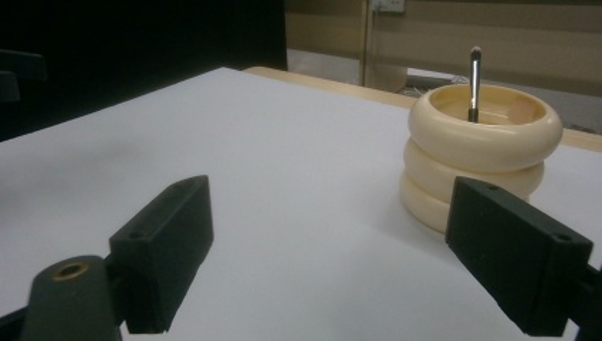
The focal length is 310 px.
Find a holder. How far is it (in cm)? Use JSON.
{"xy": [482, 152], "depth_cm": 20.0}
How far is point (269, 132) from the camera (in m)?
0.427
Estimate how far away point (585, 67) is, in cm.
120.6
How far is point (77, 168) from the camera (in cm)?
37.9
